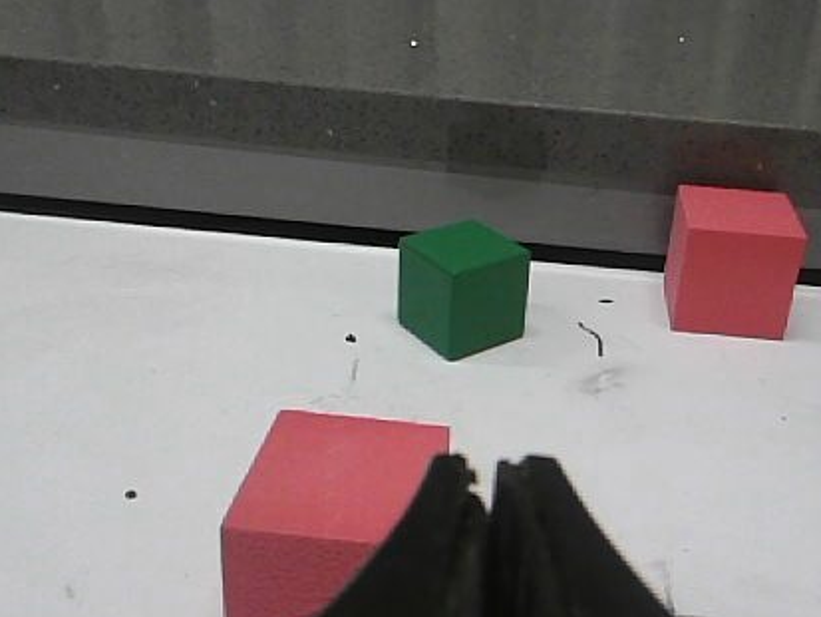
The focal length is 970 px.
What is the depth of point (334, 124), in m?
0.562
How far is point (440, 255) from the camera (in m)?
0.470
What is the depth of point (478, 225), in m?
0.501
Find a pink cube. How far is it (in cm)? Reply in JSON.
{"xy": [738, 239], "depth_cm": 49.2}
